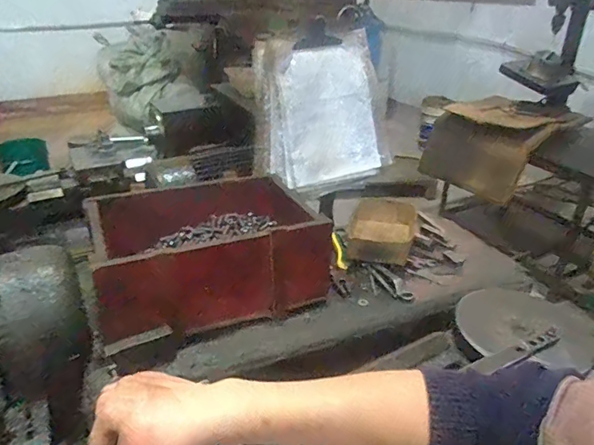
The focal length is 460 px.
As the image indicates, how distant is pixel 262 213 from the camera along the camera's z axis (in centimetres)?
93.1

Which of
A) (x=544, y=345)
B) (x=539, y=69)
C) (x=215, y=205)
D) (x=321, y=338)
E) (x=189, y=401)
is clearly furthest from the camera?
(x=539, y=69)

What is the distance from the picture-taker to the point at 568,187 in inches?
95.73

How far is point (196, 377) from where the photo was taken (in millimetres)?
678

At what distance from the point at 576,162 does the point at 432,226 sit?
63.85 inches

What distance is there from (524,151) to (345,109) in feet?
5.272

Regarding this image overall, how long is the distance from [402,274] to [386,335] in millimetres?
147

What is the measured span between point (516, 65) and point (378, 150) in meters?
1.440

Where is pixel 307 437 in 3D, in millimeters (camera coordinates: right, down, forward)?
(8, 156, 331)

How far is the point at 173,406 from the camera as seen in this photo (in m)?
0.340

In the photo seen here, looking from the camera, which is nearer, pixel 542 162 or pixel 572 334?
pixel 572 334

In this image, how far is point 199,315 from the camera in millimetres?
718

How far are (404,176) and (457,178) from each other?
365mm

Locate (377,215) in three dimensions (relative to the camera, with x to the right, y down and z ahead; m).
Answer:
(0.182, -0.016, 1.031)

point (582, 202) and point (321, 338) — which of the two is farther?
point (582, 202)

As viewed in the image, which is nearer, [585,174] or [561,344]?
[561,344]

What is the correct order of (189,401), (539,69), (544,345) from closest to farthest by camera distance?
(189,401) < (544,345) < (539,69)

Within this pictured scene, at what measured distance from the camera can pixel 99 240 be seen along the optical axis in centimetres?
65.1

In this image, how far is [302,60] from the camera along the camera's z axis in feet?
3.119

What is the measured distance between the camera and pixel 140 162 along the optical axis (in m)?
1.476

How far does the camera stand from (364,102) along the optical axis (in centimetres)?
103.6

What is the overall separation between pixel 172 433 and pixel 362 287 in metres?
0.560

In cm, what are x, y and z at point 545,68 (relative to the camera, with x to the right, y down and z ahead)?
(119.0, -74.1, 218.3)
